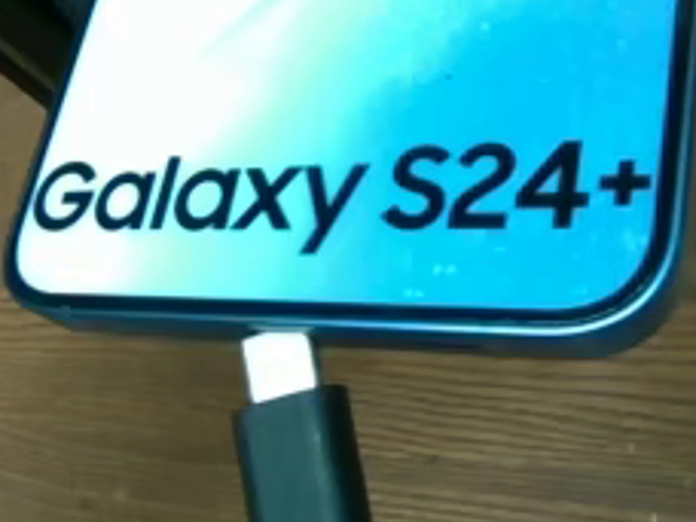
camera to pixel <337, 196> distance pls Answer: I'd say 9.8 centimetres.
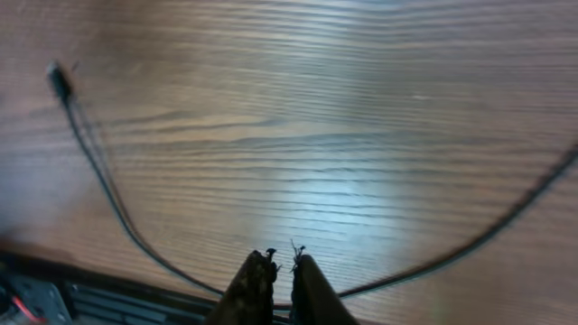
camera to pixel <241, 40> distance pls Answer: I'd say 18.7 centimetres.
